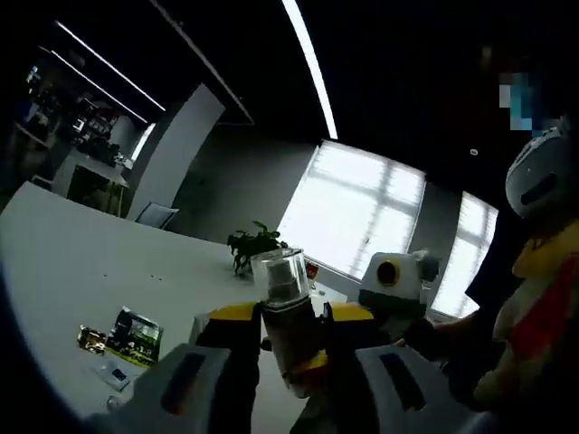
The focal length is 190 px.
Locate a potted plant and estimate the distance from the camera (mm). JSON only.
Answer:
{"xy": [252, 245], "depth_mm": 1076}

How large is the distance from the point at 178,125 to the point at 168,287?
269.9 cm

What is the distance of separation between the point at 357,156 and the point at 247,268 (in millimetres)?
2447

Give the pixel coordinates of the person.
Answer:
[535, 298]

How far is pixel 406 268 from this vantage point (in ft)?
0.540

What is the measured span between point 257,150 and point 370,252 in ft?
8.296

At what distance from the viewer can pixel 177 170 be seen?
102.87 inches

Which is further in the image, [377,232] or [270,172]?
[270,172]

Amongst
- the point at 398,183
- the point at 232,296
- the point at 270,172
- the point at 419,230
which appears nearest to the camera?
the point at 232,296

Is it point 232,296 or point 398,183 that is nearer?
point 232,296

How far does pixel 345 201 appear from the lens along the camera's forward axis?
265.4 cm

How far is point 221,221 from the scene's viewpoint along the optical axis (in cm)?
307.3

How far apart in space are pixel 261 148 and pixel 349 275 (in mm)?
2552

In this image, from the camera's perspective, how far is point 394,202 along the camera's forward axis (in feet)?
7.960

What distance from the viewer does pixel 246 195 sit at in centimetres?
306.7

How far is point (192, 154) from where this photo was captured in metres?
2.732

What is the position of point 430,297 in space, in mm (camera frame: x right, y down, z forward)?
(1801, 1075, 1877)

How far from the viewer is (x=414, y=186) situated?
2.382 m

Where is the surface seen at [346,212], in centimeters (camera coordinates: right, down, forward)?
(73.2, -5.0, 260.9)
